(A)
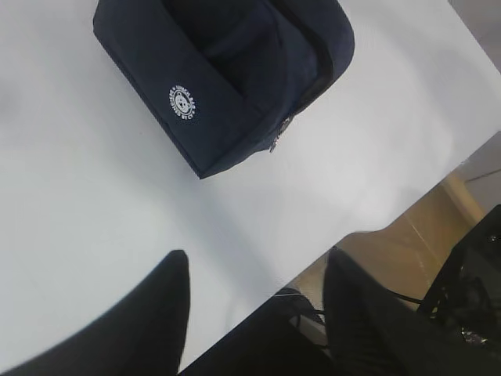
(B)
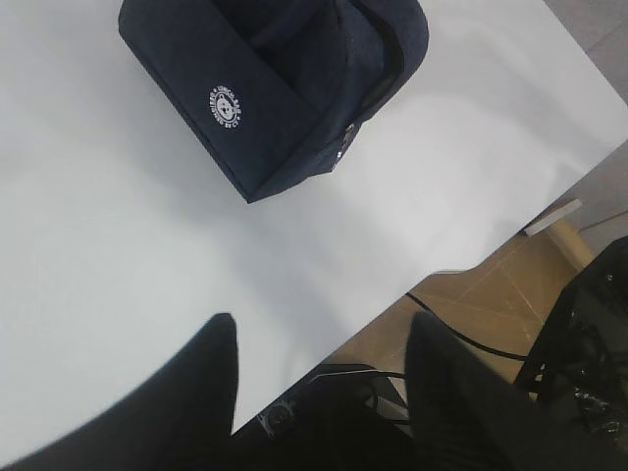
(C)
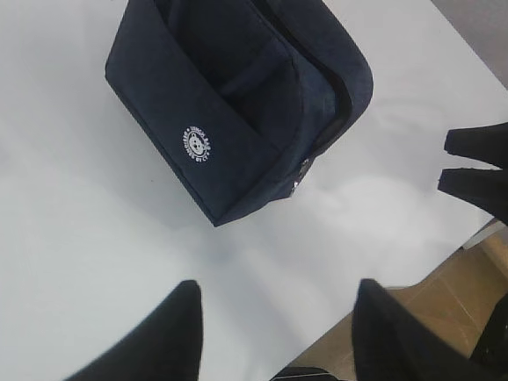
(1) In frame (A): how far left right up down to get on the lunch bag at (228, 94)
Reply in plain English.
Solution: Shift 1.0 inches left and 0.6 inches up.
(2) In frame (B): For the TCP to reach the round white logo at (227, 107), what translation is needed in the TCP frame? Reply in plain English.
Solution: Looks like 3.2 inches left, 0.6 inches up and 13.2 inches forward.
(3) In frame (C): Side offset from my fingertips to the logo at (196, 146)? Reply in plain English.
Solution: Something like 3.2 inches left.
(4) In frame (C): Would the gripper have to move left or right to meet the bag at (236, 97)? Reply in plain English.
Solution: Pretty sure it's left.
